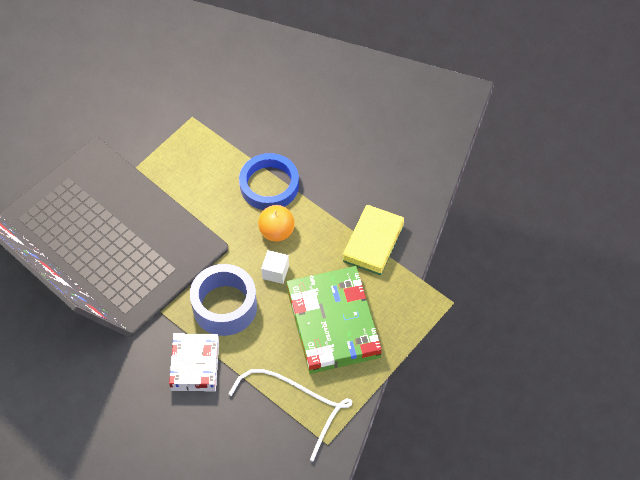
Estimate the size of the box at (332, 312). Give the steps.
True span ≈ 15.7 cm
Edges: (322, 273), (346, 365)
Span in pixels = √((346 − 322)² + (365 − 273)²) = 95 px
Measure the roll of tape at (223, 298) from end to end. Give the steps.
True span ≈ 11.3 cm
Edges: (217, 265), (230, 334)
Span in pixels = √((230 − 217)² + (334 − 265)²) = 70 px
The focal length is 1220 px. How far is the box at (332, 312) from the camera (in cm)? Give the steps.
Distance from the camera = focal length × true span ÷ span in pixels = 1220 × 15.7 ÷ 95 = 201.6 cm
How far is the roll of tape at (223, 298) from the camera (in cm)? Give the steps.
Distance from the camera = focal length × true span ÷ span in pixels = 1220 × 11.3 ÷ 70 = 196.9 cm
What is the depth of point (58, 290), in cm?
174.4
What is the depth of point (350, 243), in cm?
198.2
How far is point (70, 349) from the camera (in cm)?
192.1
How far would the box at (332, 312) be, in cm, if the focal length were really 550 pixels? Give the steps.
Distance from the camera = focal length × true span ÷ span in pixels = 550 × 15.7 ÷ 95 = 90.9 cm
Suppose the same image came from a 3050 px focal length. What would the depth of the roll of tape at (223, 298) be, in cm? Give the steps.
Distance from the camera = focal length × true span ÷ span in pixels = 3050 × 11.3 ÷ 70 = 492.4 cm
